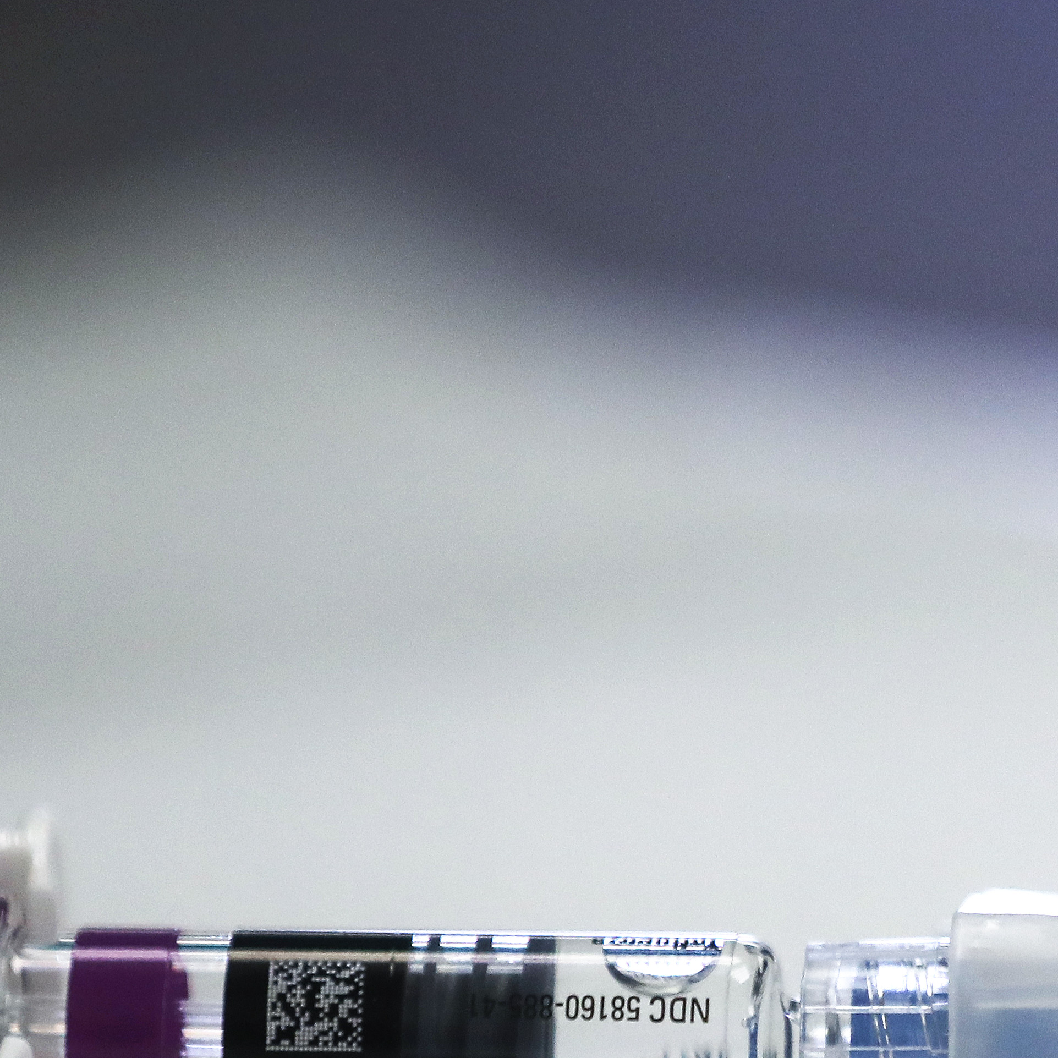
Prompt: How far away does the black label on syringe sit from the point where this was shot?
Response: 12.6 centimetres.

